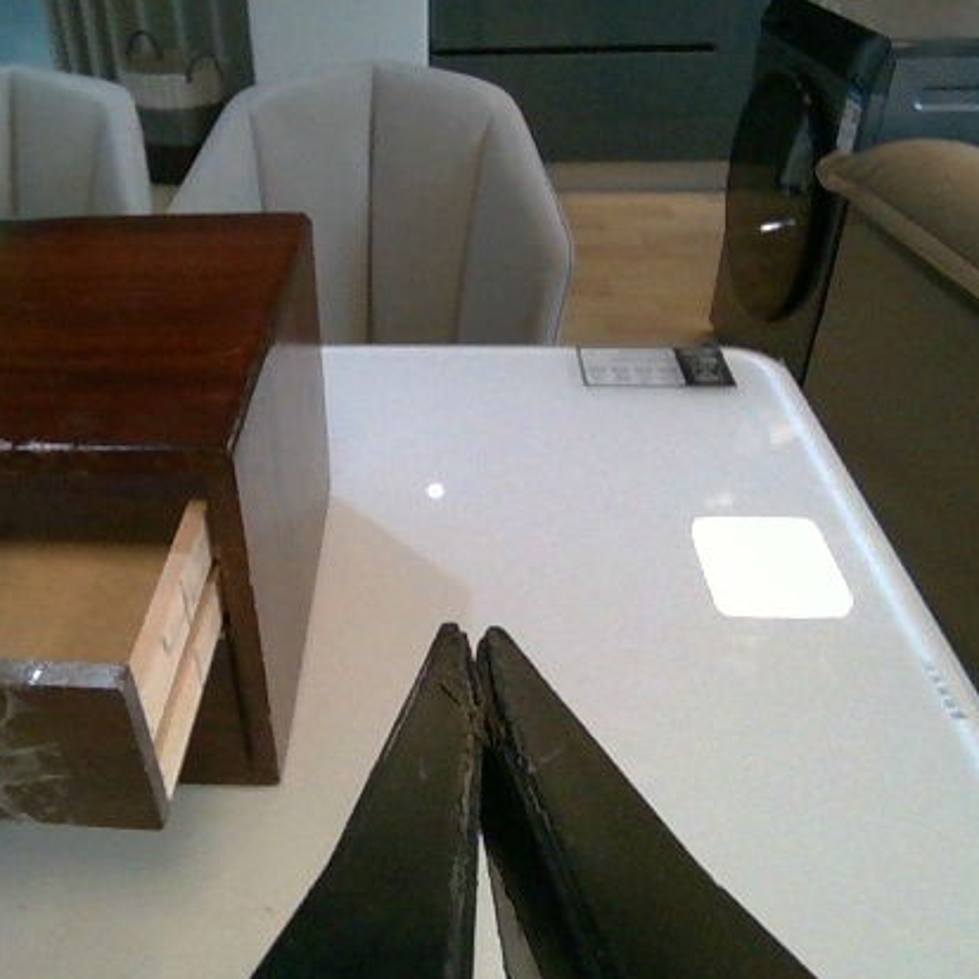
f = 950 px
What lateral correction lines the TCP up with the drawer at (29,612), in inches? Say it as you would aloud.
Seven inches to the left.
Report the distance the drawer at (29,612) lies ahead of the fingertips along the gripper's heading. [inches] Say it as you would aloud.
Ten inches.
